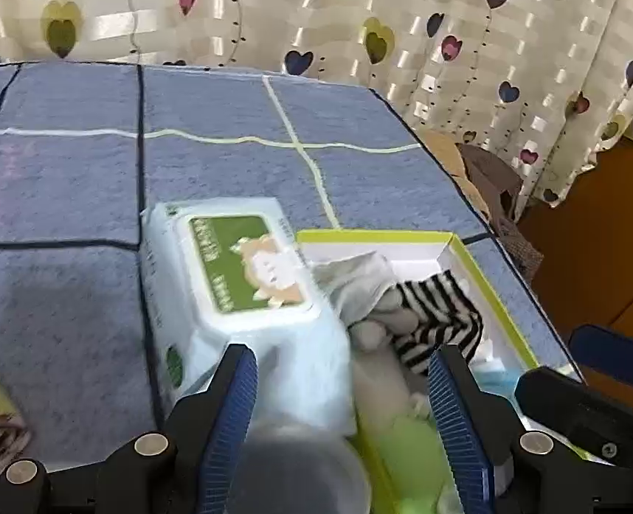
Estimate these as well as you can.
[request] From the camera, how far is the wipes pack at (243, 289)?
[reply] 0.229 m
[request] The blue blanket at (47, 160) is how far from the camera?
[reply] 0.346 m
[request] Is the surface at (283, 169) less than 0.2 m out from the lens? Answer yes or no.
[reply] no
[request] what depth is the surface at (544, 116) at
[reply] 0.855 m
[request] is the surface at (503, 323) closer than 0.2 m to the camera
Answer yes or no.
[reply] no
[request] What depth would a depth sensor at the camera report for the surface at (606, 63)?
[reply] 0.730 m
